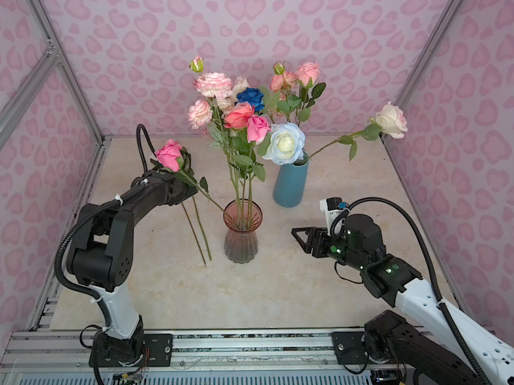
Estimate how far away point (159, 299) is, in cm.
83.6
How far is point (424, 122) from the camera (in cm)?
103.2
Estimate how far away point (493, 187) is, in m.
0.781
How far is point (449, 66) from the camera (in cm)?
91.7
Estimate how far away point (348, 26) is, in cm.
93.1
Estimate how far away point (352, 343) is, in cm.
75.0
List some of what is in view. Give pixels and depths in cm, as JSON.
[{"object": "pink peony flower stem", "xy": [211, 87], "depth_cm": 60.6}, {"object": "peach spray rose branch", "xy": [227, 103], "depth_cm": 71.5}, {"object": "teal ceramic vase", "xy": [289, 186], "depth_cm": 98.8}, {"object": "dark blue small flower", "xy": [253, 96], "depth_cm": 68.7}, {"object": "dark red glass vase", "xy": [242, 217], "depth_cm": 79.8}, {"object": "pink spray rose branch", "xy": [296, 99], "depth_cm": 78.7}]
